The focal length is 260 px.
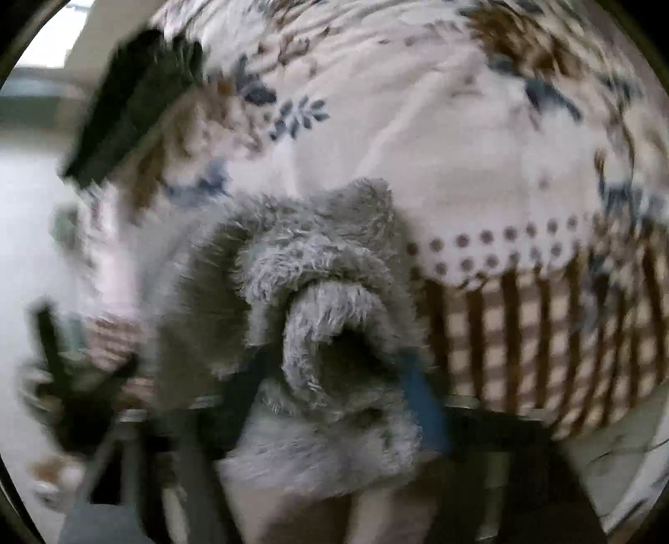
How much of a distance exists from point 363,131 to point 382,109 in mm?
31

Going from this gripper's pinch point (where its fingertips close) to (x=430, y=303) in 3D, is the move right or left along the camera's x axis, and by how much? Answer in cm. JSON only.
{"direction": "right", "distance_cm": 7.9}

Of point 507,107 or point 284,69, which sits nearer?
point 507,107

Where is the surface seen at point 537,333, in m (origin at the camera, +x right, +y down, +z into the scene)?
(0.169, 0.041, 0.161)

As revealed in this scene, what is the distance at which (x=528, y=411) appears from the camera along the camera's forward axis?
0.516ft

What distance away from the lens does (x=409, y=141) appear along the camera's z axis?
20.4 centimetres

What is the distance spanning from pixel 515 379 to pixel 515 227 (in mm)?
128

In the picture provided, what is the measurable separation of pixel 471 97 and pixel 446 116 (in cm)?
3.7

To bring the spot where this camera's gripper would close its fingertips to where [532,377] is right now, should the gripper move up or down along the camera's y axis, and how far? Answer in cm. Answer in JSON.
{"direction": "down", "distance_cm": 4.4}

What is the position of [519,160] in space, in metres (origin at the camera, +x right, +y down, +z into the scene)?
(0.164, -0.109, 0.163)

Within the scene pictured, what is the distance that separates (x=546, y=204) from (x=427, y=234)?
0.116m

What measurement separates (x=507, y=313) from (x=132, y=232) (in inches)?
22.60

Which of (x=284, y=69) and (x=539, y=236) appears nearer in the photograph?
(x=539, y=236)

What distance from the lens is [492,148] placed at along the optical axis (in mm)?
174

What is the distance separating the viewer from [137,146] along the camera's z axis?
0.338m

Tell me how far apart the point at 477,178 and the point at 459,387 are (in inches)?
7.16

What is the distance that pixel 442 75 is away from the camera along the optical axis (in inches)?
7.06

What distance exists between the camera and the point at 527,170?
0.160 meters

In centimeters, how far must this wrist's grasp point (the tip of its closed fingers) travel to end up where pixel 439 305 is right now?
11.4

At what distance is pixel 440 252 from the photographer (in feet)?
0.664

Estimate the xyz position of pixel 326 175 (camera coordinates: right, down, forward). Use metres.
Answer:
(-0.007, -0.101, 0.226)

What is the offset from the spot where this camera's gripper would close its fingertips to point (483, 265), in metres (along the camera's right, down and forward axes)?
(0.121, -0.051, 0.056)

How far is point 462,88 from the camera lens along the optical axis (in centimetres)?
17.4

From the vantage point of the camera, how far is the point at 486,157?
0.178m
